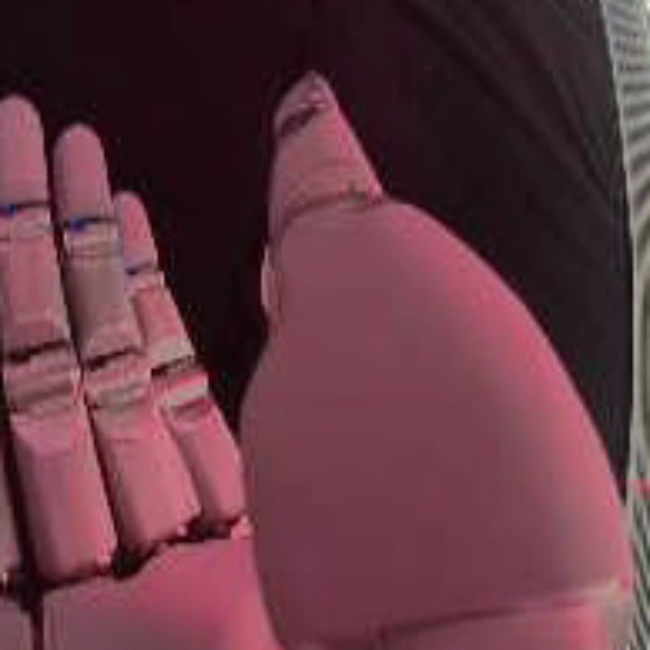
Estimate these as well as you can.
### Would you say the spot at (510, 212) or the spot at (584, 112) is farther from the camera?
The spot at (584, 112).

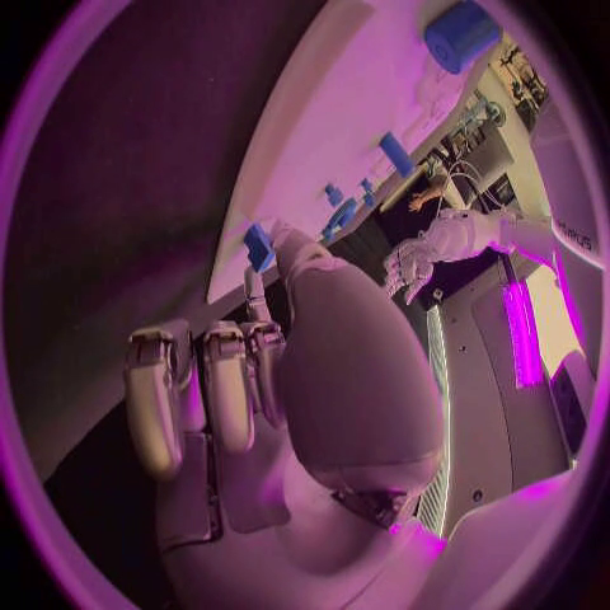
### Would you say the spot at (170, 303) or the spot at (454, 280) is farther from the camera?
The spot at (454, 280).

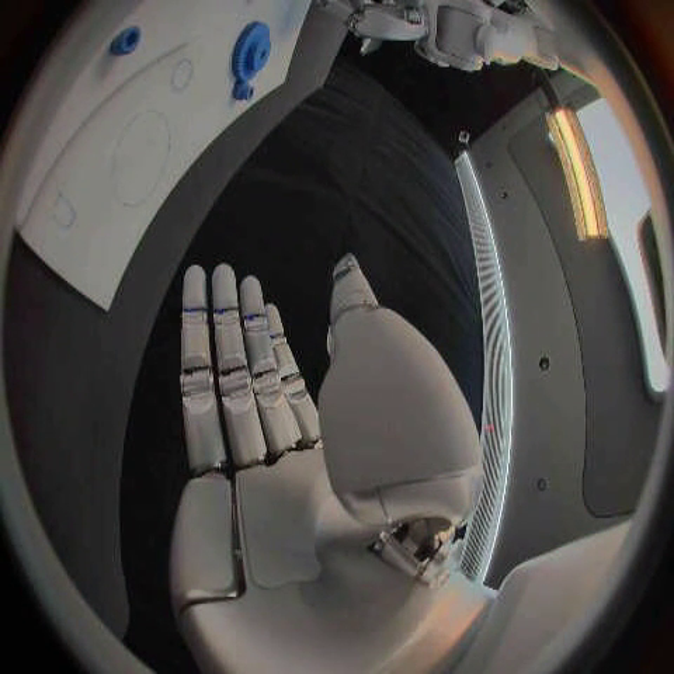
### Would you say the spot at (489, 400) or the spot at (378, 253) is farther from the camera?
The spot at (489, 400).

